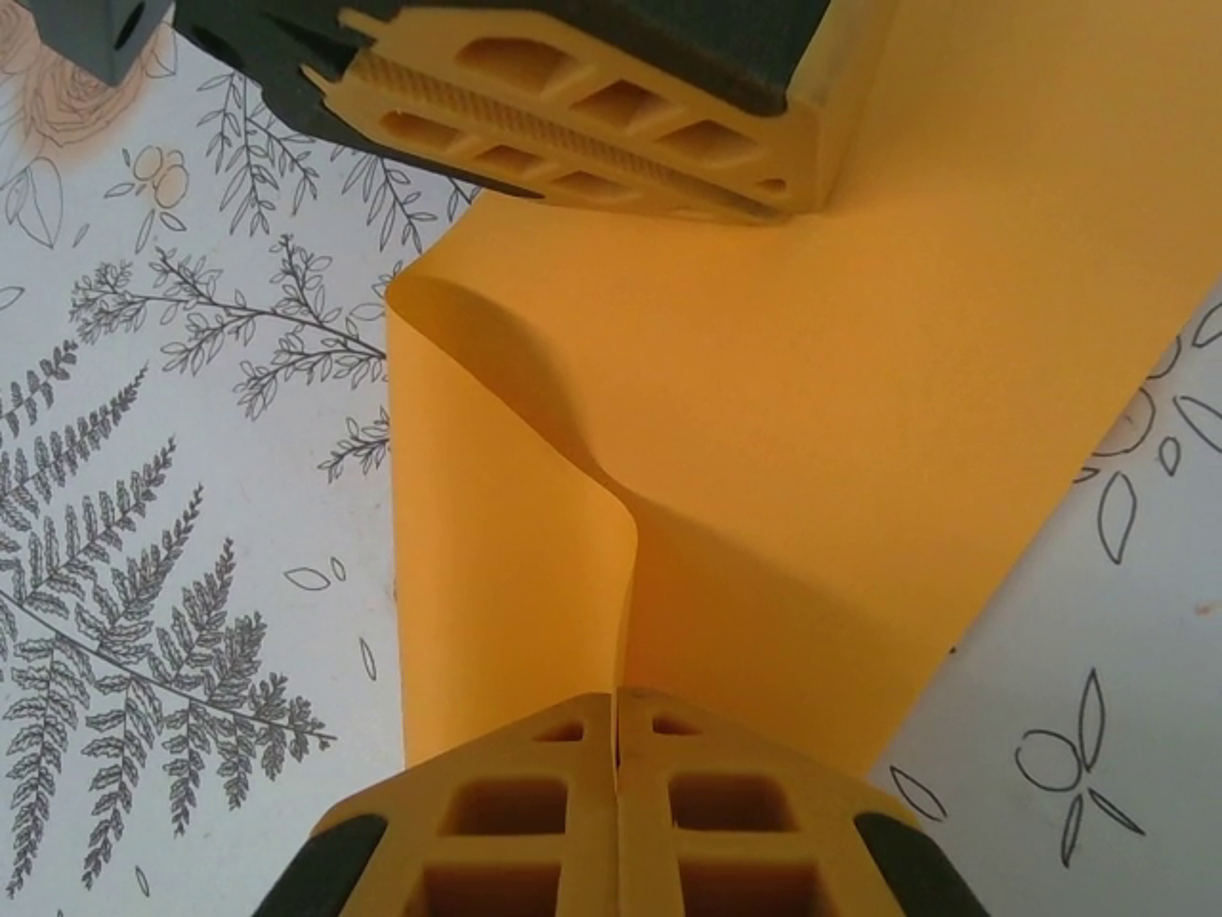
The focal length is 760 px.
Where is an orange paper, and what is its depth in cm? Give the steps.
Position in the image: (837, 409)
Edge pixels: (394, 386), (1135, 386)
Apparent span = 1135 - 394 = 741 px
True span ≈ 10.2 cm
Distance from the camera = focal length · true span / apparent span = 760 · 10.2 / 741 = 10.5 cm
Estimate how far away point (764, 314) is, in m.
0.104
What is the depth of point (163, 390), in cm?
14.4
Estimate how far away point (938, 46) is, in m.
0.101
